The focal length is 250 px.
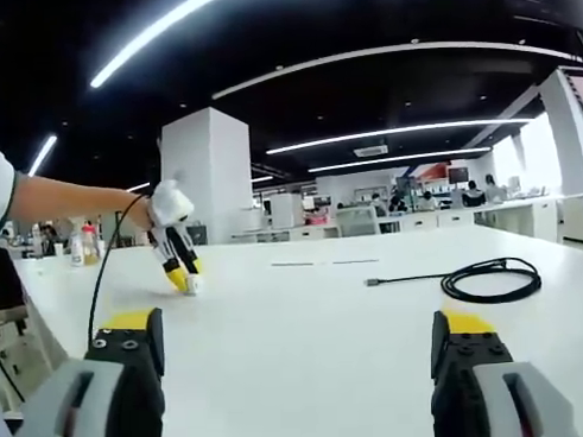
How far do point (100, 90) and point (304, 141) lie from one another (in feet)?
13.598

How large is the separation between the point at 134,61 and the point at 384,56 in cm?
308.5

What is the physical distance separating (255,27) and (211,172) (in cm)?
194.5

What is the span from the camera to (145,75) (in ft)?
7.742

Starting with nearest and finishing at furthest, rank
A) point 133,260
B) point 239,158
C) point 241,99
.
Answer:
1. point 133,260
2. point 241,99
3. point 239,158

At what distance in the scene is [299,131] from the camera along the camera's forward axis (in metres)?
4.864

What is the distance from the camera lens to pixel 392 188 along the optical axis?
5.502 m

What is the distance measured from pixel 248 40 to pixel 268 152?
3.281m

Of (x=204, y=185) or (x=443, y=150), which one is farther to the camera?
(x=443, y=150)

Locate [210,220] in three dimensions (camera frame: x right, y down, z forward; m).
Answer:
(-1.078, 0.031, 3.234)

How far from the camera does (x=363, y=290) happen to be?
387 mm

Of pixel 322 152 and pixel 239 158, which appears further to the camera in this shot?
pixel 322 152

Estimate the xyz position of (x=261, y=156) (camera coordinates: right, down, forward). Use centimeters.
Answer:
(-68.0, -141.8, 557.3)

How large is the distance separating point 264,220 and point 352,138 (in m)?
3.011

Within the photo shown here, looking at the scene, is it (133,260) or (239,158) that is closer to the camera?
(133,260)

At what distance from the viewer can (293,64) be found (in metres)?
2.569

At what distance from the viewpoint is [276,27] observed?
2.057 m

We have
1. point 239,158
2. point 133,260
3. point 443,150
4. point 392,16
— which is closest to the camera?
point 133,260

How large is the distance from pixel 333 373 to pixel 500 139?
6988 mm

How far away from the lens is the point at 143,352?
0.230ft

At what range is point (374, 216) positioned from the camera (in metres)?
2.147

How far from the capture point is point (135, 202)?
1.335ft

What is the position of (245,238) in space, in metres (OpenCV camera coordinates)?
(-0.597, 0.256, 3.200)
